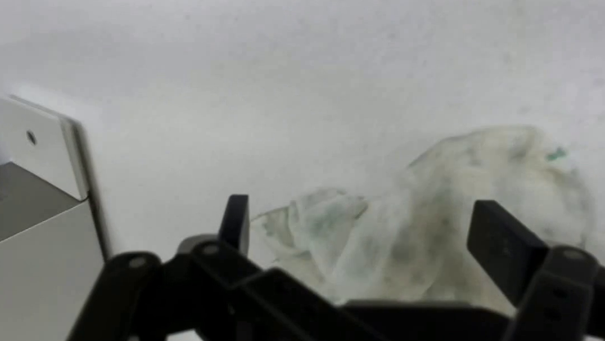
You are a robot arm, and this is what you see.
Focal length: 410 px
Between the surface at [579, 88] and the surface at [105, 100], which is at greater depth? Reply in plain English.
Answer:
In terms of distance to the camera, between the surface at [579, 88] and the surface at [105, 100] the larger belongs to the surface at [105, 100].
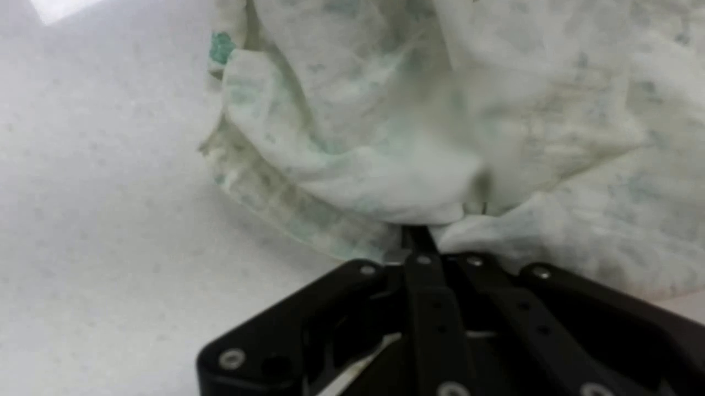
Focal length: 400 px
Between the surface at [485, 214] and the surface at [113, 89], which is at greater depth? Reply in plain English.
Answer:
In terms of distance to the camera, between the surface at [485, 214] and the surface at [113, 89] the larger belongs to the surface at [113, 89].
